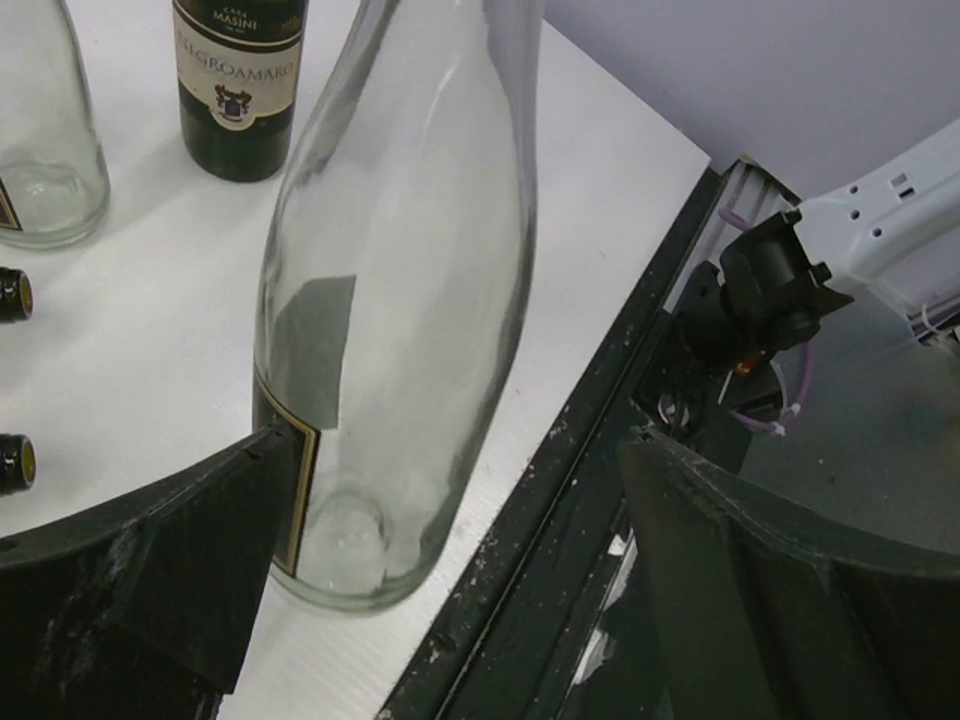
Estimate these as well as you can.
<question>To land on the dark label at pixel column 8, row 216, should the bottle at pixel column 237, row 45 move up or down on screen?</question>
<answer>down</answer>
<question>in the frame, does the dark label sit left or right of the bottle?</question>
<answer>left</answer>
